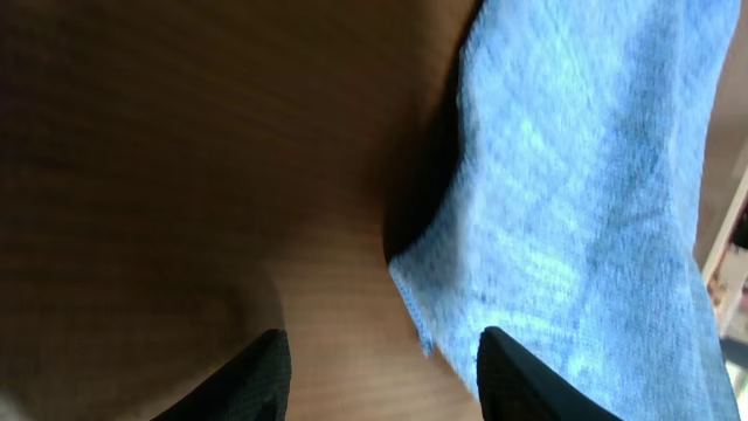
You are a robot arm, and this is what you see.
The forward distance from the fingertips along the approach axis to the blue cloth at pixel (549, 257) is 3 in.
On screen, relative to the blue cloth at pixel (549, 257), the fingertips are lower.
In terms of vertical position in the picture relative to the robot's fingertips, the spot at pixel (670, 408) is further down.
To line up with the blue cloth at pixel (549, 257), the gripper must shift right.
